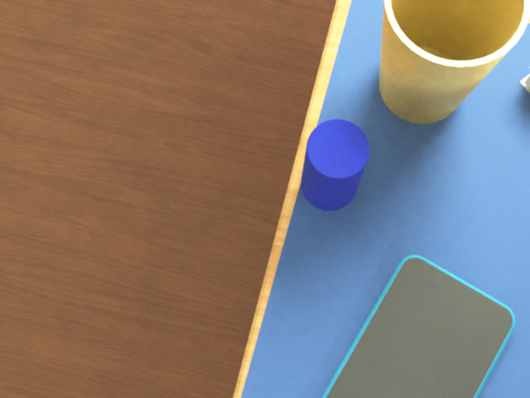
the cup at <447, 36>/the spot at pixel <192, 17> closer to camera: cup at <447, 36>
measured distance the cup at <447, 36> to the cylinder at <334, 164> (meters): 0.127
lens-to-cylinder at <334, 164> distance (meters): 0.539
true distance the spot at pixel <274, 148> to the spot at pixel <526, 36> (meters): 0.747
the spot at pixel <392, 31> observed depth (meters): 0.512
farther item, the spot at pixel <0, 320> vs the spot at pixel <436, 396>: spot at pixel <0, 320>
